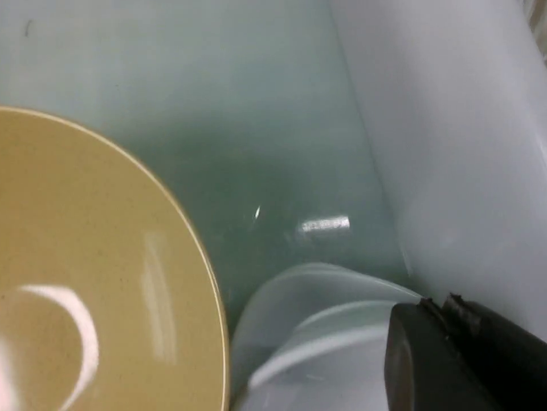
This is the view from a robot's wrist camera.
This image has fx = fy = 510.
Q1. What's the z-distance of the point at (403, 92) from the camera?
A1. 287mm.

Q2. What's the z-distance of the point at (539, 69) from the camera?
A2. 211mm.

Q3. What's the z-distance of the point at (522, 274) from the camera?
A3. 218mm.

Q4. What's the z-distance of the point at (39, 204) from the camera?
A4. 253mm.

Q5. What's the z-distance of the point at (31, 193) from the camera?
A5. 250mm.

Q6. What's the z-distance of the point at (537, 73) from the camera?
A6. 210mm.

